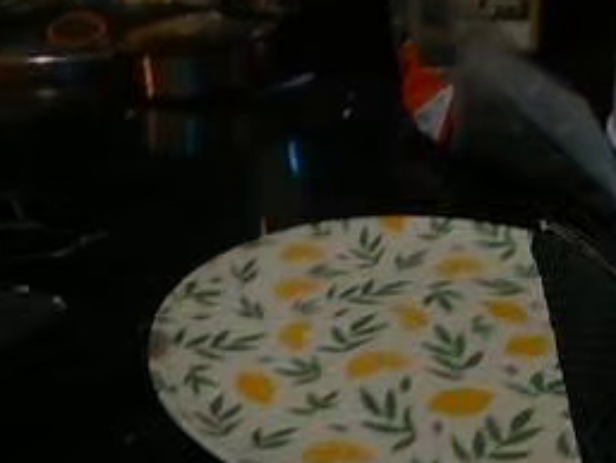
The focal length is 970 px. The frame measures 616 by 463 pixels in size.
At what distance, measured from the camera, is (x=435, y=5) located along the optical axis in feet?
2.26

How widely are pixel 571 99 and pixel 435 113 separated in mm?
89

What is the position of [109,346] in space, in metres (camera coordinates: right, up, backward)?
(-0.073, -0.041, -0.358)

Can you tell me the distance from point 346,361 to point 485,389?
0.05m

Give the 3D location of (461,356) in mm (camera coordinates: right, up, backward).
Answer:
(51, -41, -347)

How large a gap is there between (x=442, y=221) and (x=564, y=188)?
0.08 metres

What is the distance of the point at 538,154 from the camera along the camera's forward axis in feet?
1.60

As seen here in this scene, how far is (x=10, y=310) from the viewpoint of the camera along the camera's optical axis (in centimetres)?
38.0

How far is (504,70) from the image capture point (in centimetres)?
50.0

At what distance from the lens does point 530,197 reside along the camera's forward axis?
0.48m

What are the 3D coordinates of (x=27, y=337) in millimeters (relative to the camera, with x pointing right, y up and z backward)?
(-105, -39, -361)

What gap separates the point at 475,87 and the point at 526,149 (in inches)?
1.82

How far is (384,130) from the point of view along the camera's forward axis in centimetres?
58.2

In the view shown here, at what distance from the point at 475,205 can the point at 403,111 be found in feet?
0.50

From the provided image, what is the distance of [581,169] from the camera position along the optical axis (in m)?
0.47

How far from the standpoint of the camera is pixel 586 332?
4.11 inches

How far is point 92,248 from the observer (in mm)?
439
